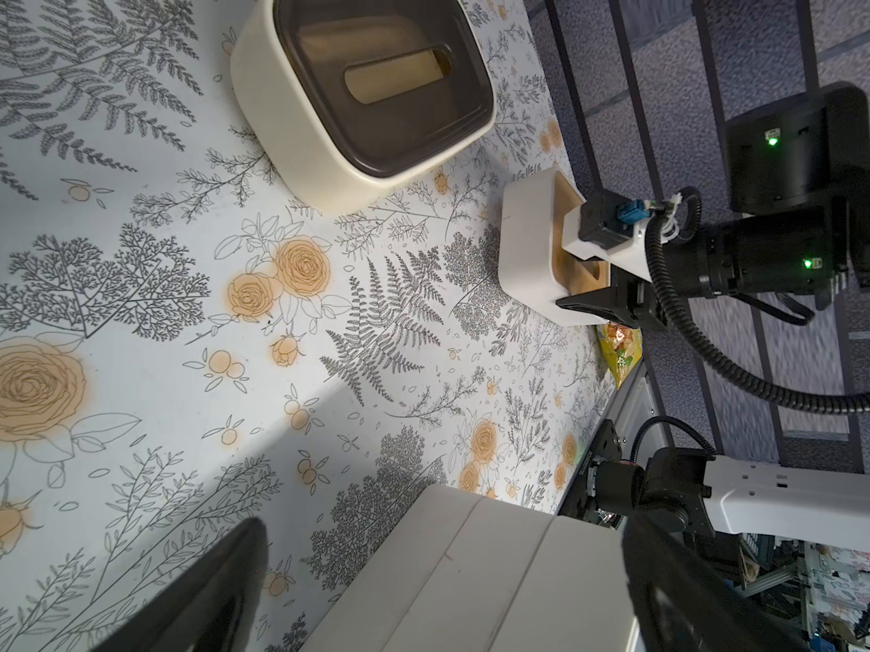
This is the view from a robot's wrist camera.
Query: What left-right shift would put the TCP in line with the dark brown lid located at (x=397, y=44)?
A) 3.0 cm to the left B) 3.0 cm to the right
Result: A
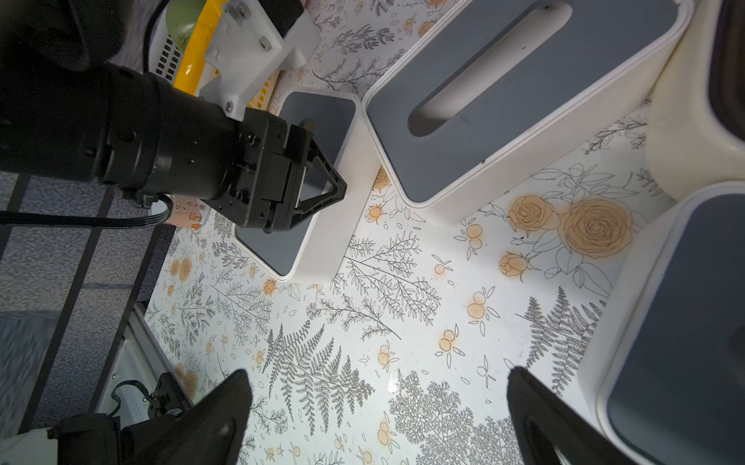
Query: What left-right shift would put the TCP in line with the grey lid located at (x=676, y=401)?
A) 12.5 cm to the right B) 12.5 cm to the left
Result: A
